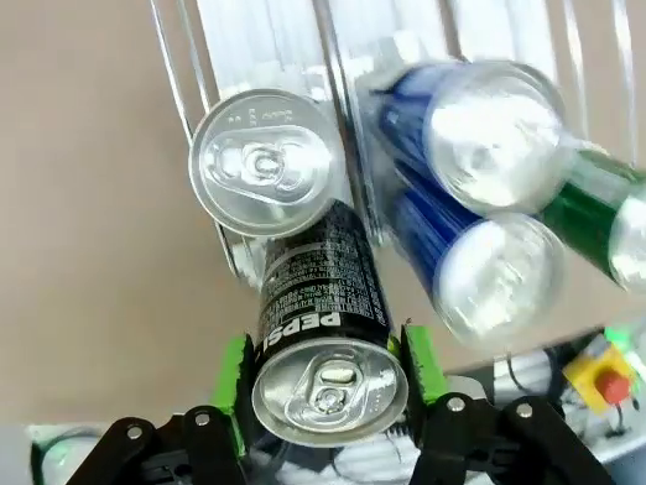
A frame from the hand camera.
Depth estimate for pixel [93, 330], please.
about 12.3 inches

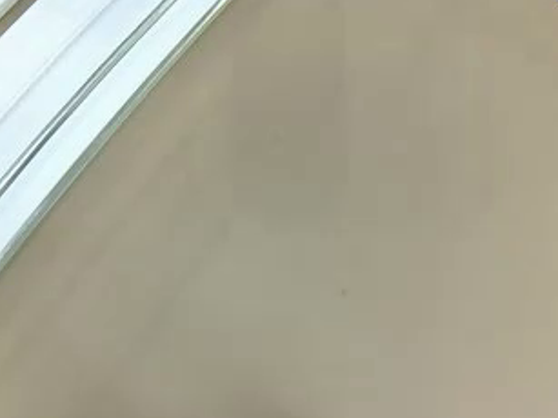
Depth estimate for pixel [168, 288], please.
about 9.9 inches

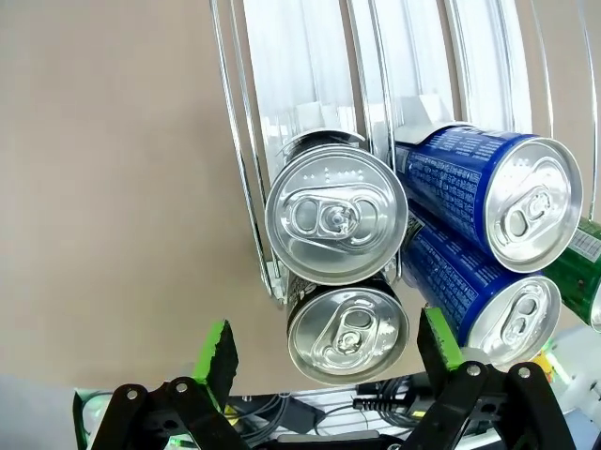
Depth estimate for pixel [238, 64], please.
about 8.2 inches

